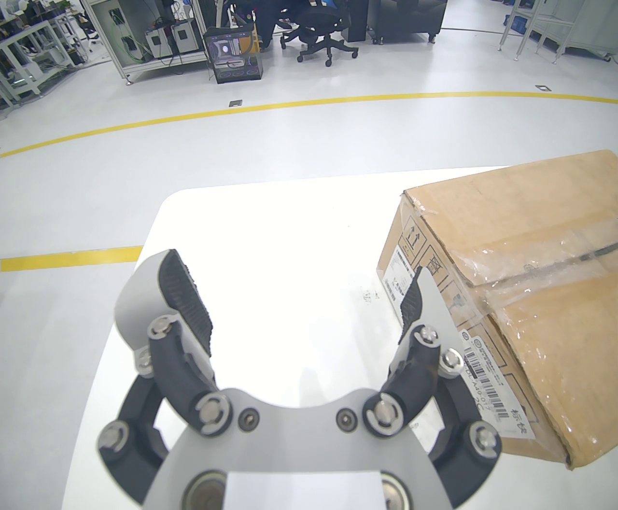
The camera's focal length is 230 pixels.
### Which of the spot at pixel 489,393 and the spot at pixel 413,243 is at the front, depth-wise?
The spot at pixel 489,393.

### Which of the spot at pixel 280,53 and the spot at pixel 143,218 is at the front, depth-wise?
The spot at pixel 143,218.

### Which of the spot at pixel 415,431 and the spot at pixel 146,14 is at the front, depth-wise?
The spot at pixel 415,431.

### From this vantage point, how far off is the spot at pixel 415,144?
157 centimetres.

### Estimate how far the spot at pixel 146,14 lies from the spot at pixel 413,243 in the physical scene.
378 centimetres.

### Measure the spot at pixel 143,218 to the spot at pixel 280,53, straight line.
271 centimetres.

